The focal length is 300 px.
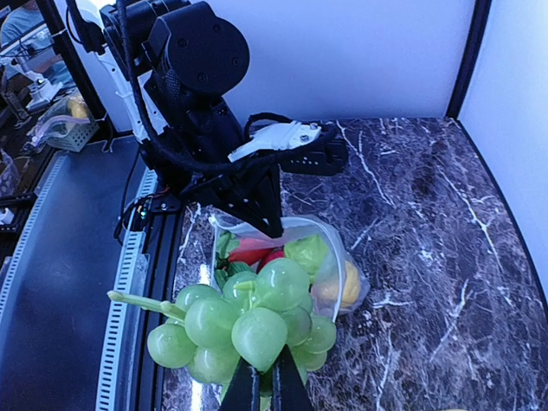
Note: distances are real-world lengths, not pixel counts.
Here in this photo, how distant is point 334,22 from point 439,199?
0.449 metres

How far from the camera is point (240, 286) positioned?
0.105 metres

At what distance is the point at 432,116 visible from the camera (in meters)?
0.775

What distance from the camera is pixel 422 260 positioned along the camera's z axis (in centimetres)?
48.4

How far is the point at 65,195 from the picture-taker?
2.163 feet

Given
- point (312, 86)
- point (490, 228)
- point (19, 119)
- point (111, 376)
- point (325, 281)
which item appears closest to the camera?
point (325, 281)

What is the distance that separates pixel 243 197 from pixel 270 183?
0.034 m

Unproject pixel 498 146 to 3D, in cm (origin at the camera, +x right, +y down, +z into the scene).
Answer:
(54.3, -14.1, 56.7)

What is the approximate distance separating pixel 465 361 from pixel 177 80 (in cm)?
53.6

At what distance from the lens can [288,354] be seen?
8.3cm

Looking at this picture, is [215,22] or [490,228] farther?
[490,228]

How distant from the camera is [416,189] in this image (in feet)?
1.890

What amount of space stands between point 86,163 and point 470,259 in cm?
97.0

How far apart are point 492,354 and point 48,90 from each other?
1.692 meters

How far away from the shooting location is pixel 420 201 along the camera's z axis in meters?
0.559

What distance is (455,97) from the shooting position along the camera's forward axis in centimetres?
69.6

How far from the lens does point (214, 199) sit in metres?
0.260

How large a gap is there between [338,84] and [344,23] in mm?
166

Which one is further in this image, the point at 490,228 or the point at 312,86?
the point at 312,86

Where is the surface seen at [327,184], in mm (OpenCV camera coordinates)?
(111, -43, 604)

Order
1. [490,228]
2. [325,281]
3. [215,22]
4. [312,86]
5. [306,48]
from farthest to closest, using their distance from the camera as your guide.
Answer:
[312,86] → [306,48] → [490,228] → [325,281] → [215,22]

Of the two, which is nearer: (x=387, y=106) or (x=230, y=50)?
(x=230, y=50)

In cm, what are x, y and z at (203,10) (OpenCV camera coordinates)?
(-4.4, -12.4, 15.7)
